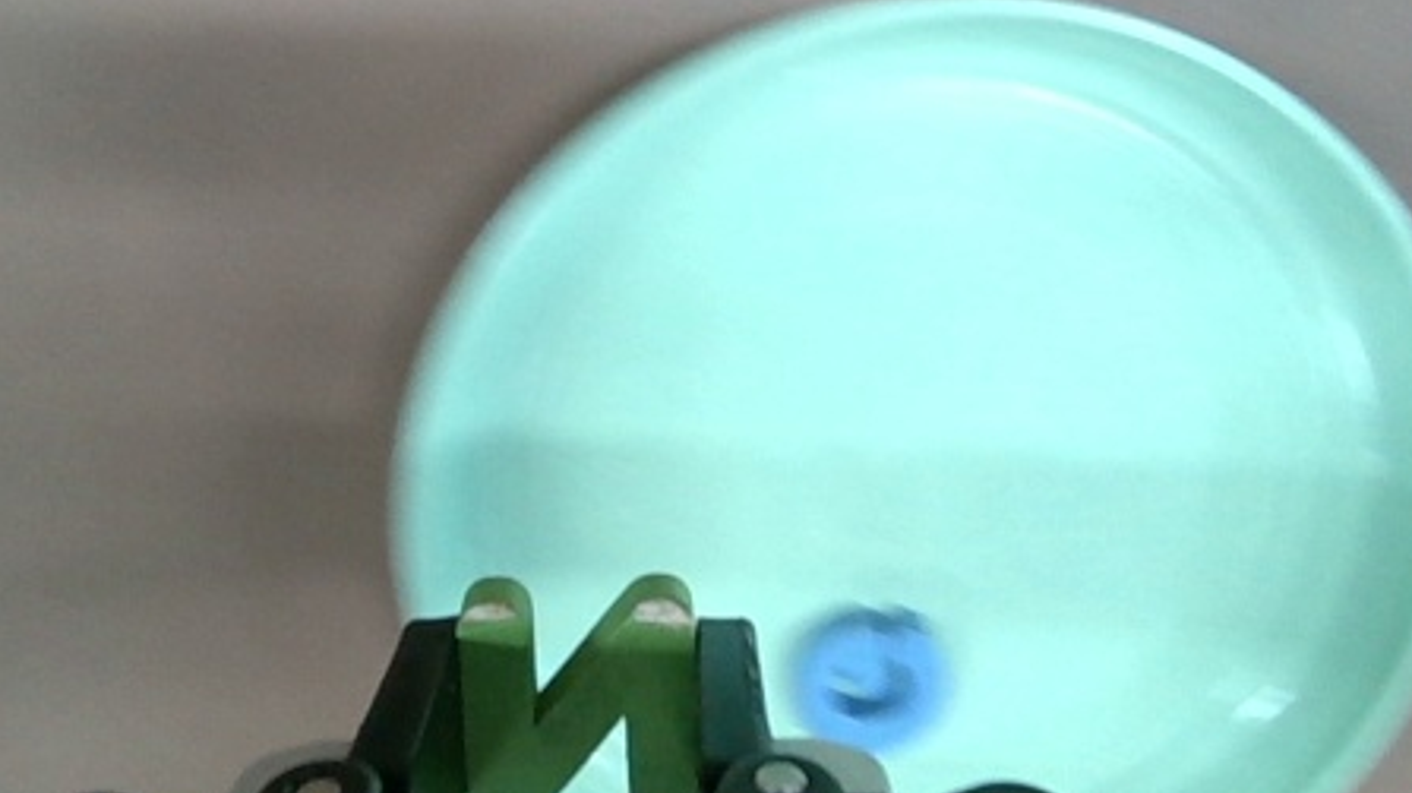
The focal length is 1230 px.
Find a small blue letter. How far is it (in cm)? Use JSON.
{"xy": [863, 674], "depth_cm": 24.9}
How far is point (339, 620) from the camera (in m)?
0.25
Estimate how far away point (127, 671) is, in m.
0.25
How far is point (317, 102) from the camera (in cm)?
22.8
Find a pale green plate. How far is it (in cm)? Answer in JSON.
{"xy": [1129, 266], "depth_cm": 23.5}
